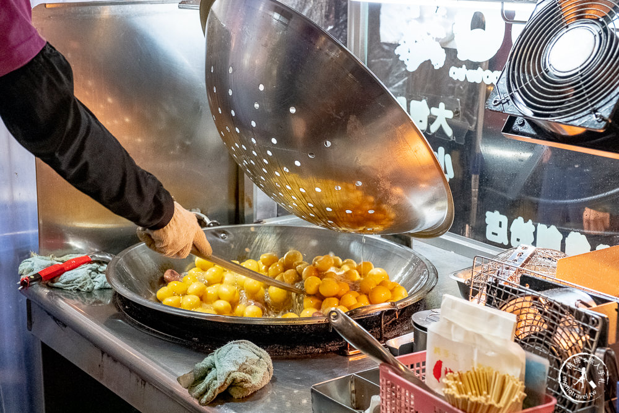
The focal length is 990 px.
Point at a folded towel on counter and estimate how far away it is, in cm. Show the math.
Location: (229, 372)
Opposite edges: (184, 387), (270, 360)
Size in pixels = √((270 - 184)² + (387 - 360)²) = 90 px
True size ≈ 14.4 cm
Distance = focal length × true size / size in pixels = 990 × 14.4 / 90 = 158.4 cm
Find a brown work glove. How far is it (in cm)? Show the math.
Location: (177, 236)
Opposite edges: (137, 236), (205, 236)
Size in pixels = 205 - 137 = 68 px
True size ≈ 12.4 cm
Distance = focal length × true size / size in pixels = 990 × 12.4 / 68 = 180.5 cm
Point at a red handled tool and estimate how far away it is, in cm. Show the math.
Location: (62, 268)
Opposite edges: (18, 283), (111, 254)
Size in pixels = √((111 - 18)² + (283 - 254)²) = 97 px
True size ≈ 19.4 cm
Distance = focal length × true size / size in pixels = 990 × 19.4 / 97 = 198.0 cm
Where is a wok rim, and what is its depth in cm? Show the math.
Location: (273, 320)
Opposite edges: (112, 288), (432, 288)
Size in pixels = 432 - 112 = 320 px
True size ≈ 55.9 cm
Distance = focal length × true size / size in pixels = 990 × 55.9 / 320 = 172.9 cm
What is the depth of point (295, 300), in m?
1.947
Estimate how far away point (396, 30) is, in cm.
241.1
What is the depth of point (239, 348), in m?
1.614
